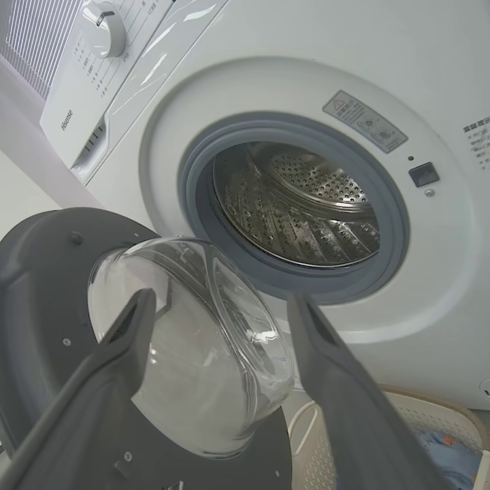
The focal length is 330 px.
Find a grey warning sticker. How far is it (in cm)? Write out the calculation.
Position in the image: (344, 106)
Endpoints: (331, 98), (400, 145)
Size in pixels = √((400 − 331)² + (145 − 98)²) = 83 px
Real size ≈ 8.0 cm
Depth = focal length × real size / size in pixels = 330 × 8.0 / 83 = 31.8 cm
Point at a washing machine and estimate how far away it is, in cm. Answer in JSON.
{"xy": [308, 133], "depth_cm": 35.2}
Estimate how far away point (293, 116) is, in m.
0.352
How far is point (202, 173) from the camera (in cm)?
52.1
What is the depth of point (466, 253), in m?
0.358
